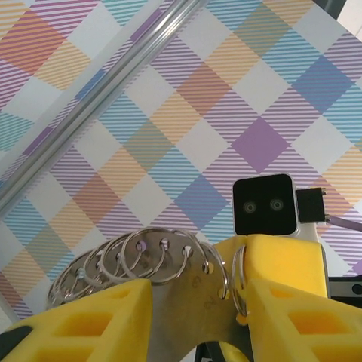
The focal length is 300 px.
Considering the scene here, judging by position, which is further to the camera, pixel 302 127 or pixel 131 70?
pixel 131 70

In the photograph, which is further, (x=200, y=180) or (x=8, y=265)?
(x=8, y=265)

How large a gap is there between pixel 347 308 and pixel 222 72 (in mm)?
635

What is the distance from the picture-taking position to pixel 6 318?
65.0 centimetres

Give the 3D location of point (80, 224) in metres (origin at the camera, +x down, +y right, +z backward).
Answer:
(0.103, -0.235, -0.712)

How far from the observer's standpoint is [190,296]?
0.355ft

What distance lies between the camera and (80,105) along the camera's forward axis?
682 millimetres

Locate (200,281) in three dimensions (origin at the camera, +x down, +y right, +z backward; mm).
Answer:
(37, 7, -108)

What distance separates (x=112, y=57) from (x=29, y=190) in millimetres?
379

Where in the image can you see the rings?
[158, 249]

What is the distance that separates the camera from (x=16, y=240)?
750mm

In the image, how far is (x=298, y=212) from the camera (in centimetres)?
18.7

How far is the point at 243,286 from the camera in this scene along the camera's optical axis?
0.325ft

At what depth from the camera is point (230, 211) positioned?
2.072 feet

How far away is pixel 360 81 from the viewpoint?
0.57 meters

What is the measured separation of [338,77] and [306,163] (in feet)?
0.61

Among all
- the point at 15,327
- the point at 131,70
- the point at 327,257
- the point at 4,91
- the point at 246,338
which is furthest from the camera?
the point at 131,70

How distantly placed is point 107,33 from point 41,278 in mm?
579
